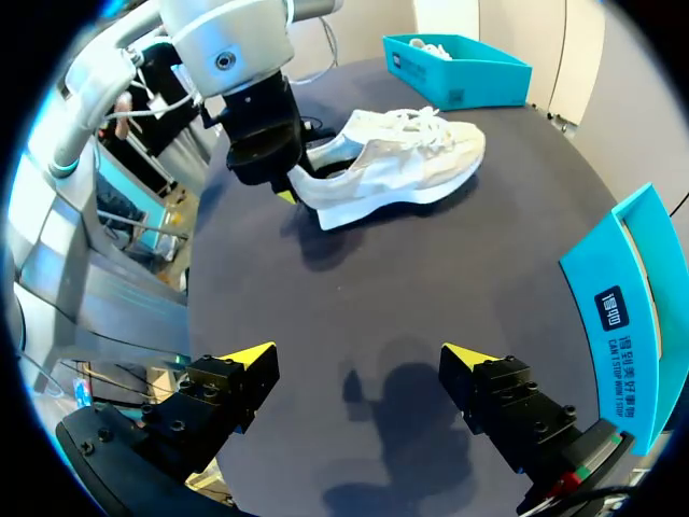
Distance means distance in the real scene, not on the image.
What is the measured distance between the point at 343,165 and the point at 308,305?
20.8 cm

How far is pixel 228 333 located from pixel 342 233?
24.7 centimetres

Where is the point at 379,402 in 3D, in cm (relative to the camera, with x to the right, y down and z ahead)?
(2.4, 16.8, 24.1)

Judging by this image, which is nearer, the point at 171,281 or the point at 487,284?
the point at 487,284

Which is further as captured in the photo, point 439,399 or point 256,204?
point 256,204

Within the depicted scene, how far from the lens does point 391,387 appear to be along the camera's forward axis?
0.25m

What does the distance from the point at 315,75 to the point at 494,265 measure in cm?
91.8

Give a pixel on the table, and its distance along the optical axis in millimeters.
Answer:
(430, 280), 287 millimeters

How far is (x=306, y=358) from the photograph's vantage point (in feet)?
0.91

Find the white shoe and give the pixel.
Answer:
[402, 162]

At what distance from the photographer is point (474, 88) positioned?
0.36 metres

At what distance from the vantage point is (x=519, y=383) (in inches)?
2.41

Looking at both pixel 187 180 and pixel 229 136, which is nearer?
pixel 229 136

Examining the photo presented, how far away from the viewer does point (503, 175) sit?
12.83 inches

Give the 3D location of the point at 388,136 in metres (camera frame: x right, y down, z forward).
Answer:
(0.038, -0.171, 0.264)

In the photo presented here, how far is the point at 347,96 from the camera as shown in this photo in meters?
0.52

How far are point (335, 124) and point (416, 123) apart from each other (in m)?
0.27

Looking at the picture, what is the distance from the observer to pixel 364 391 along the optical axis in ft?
0.82

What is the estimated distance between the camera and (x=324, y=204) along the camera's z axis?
29.0 cm
